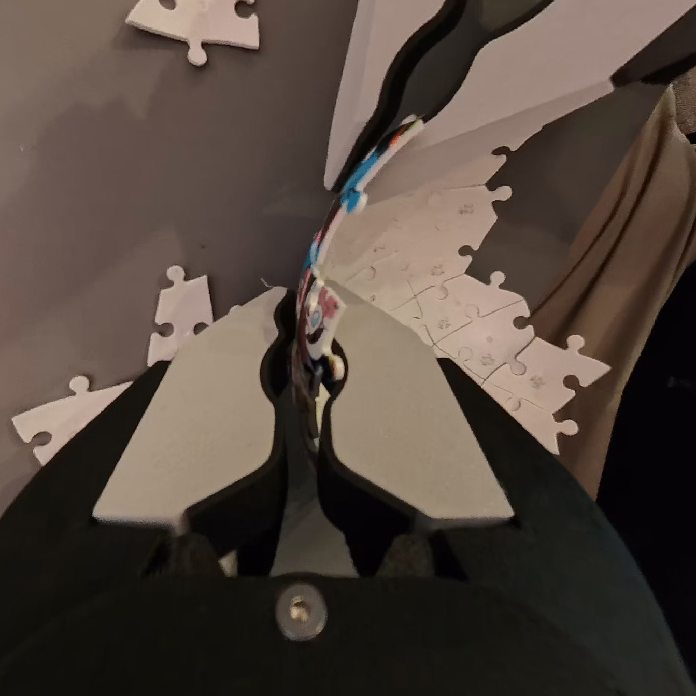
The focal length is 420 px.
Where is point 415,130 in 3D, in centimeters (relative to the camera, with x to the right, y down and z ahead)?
(1.5, -5.1, 9.5)

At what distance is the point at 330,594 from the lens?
0.173ft

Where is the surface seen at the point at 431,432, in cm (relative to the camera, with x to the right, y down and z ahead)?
(1.5, 1.5, 8.0)

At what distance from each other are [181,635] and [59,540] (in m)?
0.03

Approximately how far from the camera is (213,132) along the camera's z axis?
0.13m

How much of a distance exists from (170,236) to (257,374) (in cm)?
7.6

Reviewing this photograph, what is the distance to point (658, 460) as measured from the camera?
0.29 metres

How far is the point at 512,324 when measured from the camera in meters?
0.18

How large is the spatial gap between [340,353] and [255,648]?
6.0 cm

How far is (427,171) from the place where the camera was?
0.346 ft

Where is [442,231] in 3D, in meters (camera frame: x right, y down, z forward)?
(0.037, -0.048, 0.169)

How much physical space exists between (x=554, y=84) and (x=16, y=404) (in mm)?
170

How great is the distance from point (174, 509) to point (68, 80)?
0.412 ft

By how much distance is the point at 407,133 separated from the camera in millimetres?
96

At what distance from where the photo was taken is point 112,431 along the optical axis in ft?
0.24

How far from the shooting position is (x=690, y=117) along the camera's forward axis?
1.43m

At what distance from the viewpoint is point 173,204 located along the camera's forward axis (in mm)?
133
